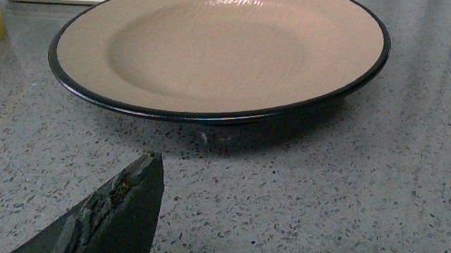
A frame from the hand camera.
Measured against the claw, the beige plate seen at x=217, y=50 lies left.
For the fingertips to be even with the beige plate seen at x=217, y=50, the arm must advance 0.191 m.
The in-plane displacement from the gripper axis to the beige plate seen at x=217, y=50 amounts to 0.054 m to the left and 0.057 m down.
